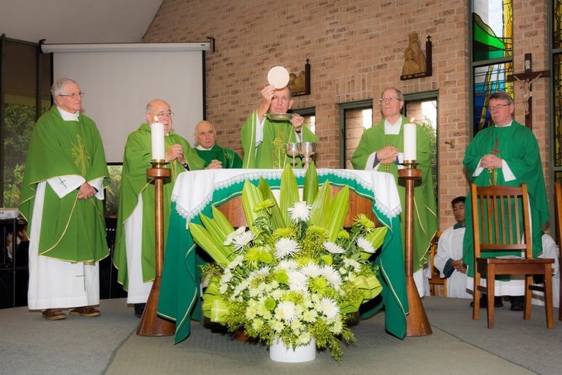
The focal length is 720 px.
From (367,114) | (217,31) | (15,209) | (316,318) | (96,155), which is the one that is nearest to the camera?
(316,318)

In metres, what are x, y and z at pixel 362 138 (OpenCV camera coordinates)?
(0.70, -0.41, 6.11)

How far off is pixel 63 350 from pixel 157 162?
120 cm

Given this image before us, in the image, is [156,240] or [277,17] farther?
[277,17]

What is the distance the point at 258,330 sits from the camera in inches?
135

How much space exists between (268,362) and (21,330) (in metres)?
2.03

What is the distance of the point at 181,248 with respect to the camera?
4.04 metres

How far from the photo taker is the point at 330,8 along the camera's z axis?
9625mm

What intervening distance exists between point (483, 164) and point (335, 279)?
273 centimetres

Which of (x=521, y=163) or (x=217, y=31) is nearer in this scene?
(x=521, y=163)

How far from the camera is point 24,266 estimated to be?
744 centimetres

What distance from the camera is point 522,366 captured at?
358 cm

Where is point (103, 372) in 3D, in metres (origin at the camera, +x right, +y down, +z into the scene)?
(-0.85, 0.88, 3.43)

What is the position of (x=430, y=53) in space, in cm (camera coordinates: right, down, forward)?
(175, -158, 845)

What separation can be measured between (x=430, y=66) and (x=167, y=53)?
418 centimetres

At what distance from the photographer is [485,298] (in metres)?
6.09

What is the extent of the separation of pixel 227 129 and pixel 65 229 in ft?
18.8

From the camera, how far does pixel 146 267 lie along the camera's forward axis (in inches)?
214

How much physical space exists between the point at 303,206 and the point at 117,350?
1342mm

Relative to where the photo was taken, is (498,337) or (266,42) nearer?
(498,337)

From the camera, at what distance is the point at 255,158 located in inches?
217

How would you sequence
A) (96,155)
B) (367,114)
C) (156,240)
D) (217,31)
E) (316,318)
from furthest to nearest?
(217,31) > (367,114) > (96,155) > (156,240) > (316,318)

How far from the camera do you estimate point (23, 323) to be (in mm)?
5047
